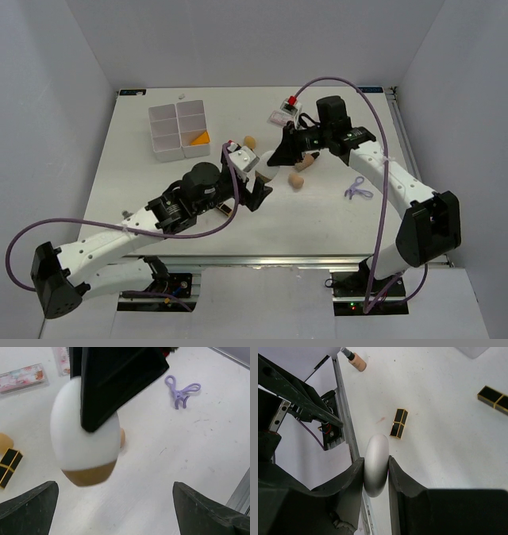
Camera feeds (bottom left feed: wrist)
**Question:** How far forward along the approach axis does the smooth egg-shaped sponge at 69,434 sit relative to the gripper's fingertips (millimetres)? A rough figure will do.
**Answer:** About 47 mm

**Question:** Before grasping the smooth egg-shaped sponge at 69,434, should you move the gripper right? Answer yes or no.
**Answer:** No

